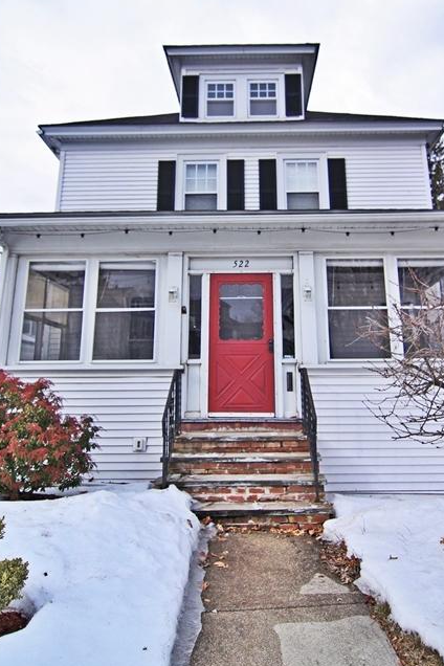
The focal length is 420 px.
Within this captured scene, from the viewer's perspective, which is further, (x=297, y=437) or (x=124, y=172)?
(x=124, y=172)

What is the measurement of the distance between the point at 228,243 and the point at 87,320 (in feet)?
7.97

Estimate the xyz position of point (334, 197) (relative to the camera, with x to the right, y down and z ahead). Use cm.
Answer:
(228, -275, 833)

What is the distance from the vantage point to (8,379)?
4.89 metres

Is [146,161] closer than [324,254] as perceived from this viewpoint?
No

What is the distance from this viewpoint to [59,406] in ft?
15.9

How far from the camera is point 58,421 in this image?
4688mm

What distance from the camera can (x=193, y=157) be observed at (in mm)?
8781

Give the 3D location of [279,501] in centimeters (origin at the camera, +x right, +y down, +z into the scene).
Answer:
(64, 189, 470)

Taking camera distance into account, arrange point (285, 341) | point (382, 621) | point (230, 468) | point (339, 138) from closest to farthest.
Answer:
point (382, 621) → point (230, 468) → point (285, 341) → point (339, 138)

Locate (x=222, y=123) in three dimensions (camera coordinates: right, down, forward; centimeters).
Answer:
(1, -439, 866)

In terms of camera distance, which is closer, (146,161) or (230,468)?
(230,468)

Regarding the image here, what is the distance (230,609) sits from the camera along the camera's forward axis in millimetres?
2997

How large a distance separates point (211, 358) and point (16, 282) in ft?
10.3

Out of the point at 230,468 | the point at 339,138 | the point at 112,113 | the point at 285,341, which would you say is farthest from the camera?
the point at 112,113

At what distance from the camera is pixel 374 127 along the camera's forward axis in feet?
27.6

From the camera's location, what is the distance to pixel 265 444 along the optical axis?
5.38 meters

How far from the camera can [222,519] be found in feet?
14.8

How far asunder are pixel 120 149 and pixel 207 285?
451 cm

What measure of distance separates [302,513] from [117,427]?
2.77m

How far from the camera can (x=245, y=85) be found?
30.0 ft

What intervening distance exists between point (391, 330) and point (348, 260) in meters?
3.47

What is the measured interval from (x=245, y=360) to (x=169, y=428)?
1607 mm
